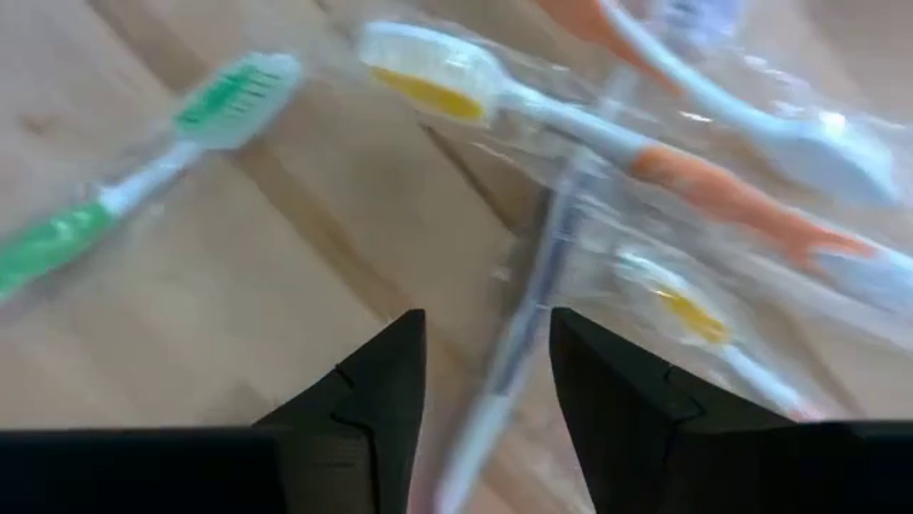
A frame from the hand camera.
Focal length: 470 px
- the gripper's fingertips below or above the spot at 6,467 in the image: above
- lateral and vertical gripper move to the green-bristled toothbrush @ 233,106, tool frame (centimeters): 6.3 left / 5.0 up
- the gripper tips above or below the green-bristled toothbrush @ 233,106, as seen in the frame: below
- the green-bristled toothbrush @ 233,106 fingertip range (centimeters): 8.2
